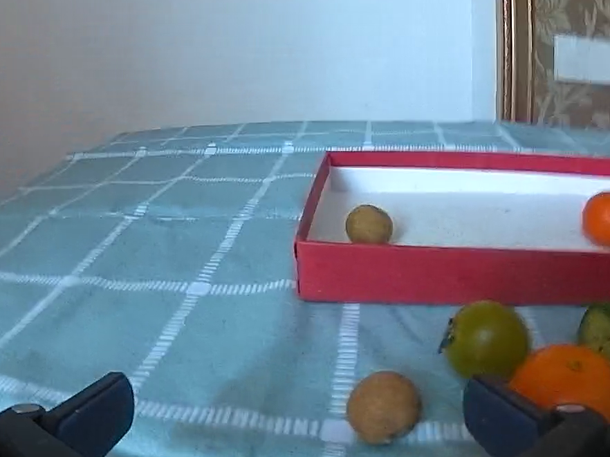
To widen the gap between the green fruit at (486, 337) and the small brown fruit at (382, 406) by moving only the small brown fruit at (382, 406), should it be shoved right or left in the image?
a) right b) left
b) left
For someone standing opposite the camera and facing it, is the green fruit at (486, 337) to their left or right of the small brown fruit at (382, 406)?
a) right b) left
b) left
